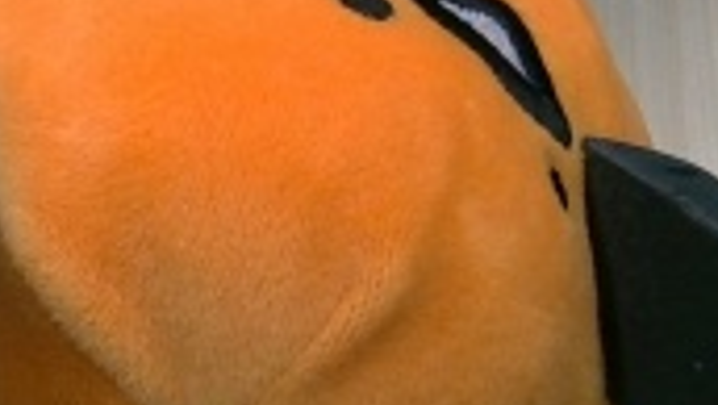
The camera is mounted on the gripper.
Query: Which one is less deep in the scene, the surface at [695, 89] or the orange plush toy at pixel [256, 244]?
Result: orange plush toy at pixel [256, 244]
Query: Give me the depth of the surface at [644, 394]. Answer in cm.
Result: 8.4
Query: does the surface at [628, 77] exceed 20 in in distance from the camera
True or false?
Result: false
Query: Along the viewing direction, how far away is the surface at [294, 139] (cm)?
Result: 7.3
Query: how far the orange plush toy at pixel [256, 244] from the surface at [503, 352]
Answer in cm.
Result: 2.2
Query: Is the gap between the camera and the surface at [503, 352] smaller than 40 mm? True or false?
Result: false
